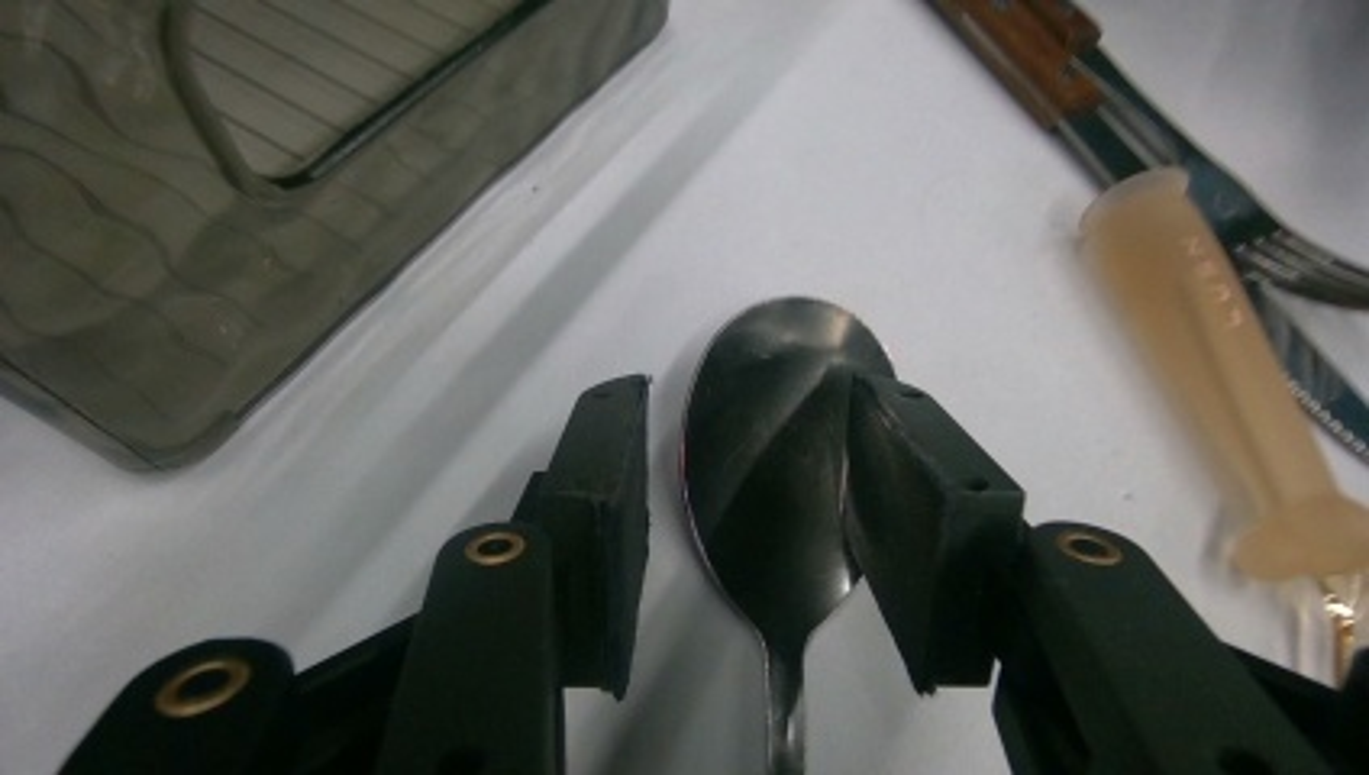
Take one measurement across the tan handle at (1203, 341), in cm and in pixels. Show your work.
True size ≈ 7.8 cm
Endpoints: (1124, 182), (1319, 572)
Size in pixels = √((1319 − 1124)² + (572 − 182)²) = 436 px
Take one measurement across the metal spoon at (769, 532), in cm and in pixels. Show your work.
True size ≈ 2.1 cm
Endpoints: (691, 519), (843, 545)
Size in pixels = √((843 − 691)² + (545 − 519)²) = 154 px
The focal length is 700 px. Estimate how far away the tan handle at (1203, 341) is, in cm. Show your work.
Distance from the camera = focal length × true size / size in pixels = 700 × 7.8 / 436 = 12.5 cm
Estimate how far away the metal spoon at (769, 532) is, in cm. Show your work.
Distance from the camera = focal length × true size / size in pixels = 700 × 2.1 / 154 = 9.5 cm
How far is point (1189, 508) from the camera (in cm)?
12.5
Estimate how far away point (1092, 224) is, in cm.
14.5
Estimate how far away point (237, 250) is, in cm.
9.3
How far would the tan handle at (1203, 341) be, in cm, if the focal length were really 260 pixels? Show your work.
Distance from the camera = focal length × true size / size in pixels = 260 × 7.8 / 436 = 4.7 cm
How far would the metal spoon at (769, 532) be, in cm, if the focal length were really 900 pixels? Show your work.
Distance from the camera = focal length × true size / size in pixels = 900 × 2.1 / 154 = 12.3 cm
